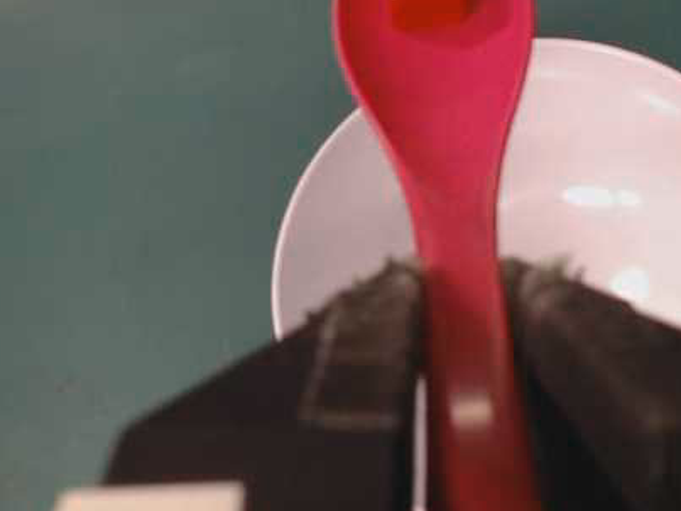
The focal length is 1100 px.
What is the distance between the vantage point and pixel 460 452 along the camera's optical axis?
135 millimetres

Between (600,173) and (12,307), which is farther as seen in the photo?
(12,307)

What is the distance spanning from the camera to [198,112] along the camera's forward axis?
0.435 meters

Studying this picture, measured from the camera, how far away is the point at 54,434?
398 millimetres

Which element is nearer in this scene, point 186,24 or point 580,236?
point 580,236

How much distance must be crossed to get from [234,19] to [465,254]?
317 mm

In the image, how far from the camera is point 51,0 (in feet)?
1.547

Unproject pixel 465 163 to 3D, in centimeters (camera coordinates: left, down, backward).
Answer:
(-1.8, -1.3, -15.7)

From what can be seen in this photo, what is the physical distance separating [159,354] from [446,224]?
0.262m

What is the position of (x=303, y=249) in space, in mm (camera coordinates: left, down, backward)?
(11, -2, -340)

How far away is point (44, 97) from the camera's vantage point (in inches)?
17.86

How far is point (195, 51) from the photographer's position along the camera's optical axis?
1.463ft

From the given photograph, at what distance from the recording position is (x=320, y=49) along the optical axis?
17.07 inches

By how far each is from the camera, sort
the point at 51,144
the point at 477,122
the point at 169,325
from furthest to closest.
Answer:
the point at 51,144
the point at 169,325
the point at 477,122

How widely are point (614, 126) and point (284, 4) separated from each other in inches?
6.20

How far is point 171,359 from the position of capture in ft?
1.308

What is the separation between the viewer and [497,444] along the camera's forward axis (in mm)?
135

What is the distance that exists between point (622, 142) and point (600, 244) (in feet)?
0.117

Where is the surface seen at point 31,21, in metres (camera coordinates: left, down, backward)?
(0.131, -0.100, -0.470)

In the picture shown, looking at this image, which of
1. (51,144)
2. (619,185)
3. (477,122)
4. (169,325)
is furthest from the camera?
(51,144)

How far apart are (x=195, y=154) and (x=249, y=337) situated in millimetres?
79

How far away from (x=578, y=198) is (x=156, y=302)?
15.8cm

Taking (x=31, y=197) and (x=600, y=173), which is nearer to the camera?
(x=600, y=173)
